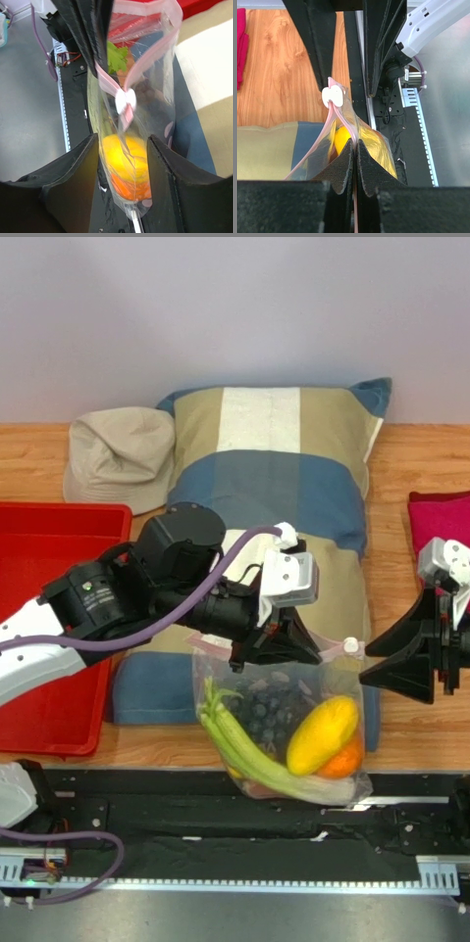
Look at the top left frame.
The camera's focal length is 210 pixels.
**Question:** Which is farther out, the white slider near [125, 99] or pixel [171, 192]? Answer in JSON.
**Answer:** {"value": "white slider near [125, 99]"}

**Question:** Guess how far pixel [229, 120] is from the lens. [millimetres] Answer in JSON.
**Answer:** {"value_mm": 280}

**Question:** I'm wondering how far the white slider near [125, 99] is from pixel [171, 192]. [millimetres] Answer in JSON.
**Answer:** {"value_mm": 72}

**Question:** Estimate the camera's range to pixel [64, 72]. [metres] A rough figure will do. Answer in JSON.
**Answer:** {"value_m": 0.60}

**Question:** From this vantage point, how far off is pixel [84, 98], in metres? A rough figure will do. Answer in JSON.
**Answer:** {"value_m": 0.54}

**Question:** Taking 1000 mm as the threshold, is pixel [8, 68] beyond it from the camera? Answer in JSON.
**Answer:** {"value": false}

